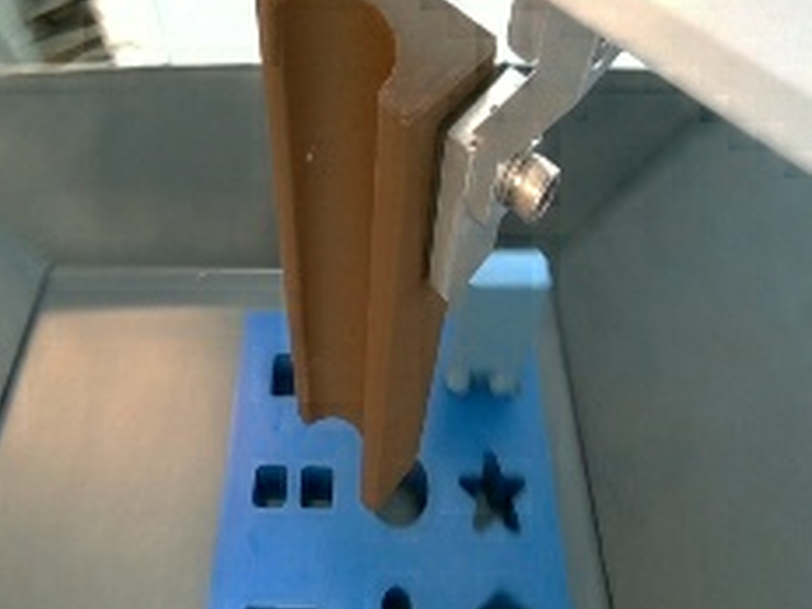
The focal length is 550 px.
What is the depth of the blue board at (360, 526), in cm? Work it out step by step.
True size ≈ 22.4 cm
Edges: (222, 526), (558, 526)
Apparent size = 558 − 222 = 336 px
Depth = focal length × true size / apparent size = 550 × 22.4 / 336 = 36.7 cm
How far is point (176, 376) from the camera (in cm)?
47.8
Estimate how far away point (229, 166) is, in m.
0.457
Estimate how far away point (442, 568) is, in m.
0.351
